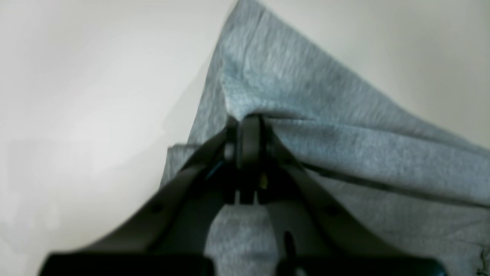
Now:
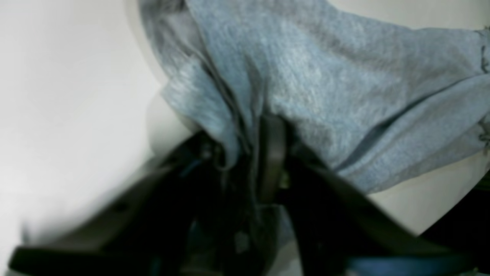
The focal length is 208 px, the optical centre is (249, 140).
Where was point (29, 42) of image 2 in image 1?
[135, 129]
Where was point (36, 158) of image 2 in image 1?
[111, 183]
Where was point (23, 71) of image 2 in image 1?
[126, 141]
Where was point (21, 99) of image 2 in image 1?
[119, 154]
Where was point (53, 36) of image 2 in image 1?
[146, 128]
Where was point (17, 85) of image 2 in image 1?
[120, 147]
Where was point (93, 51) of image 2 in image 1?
[161, 139]
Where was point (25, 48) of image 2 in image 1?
[132, 131]
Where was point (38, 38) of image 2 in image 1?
[139, 128]
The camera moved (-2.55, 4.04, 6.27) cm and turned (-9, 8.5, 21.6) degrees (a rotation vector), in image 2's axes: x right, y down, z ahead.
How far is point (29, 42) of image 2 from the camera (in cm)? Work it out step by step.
Same point in image 1: (135, 129)
Lens distortion: too large to triangulate
Depth ≈ 7.3 cm
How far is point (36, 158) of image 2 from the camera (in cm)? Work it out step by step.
Same point in image 1: (111, 183)
Lens distortion: small
Without the rotation = (111, 183) rotated by (9, -8.5, -21.6) degrees = (92, 210)
Shift in x = 92 - 36 = 56 px
Pixels from centre = 92 - 249 = -157 px
Depth = (focal length * move right - pixels from centre * move ahead) / shift = (208 * (-2.55) - (-157) * 6.27) / 56 = (-530.4 - (-984.39)) / 56 = 453.99 / 56 = 8.1 cm
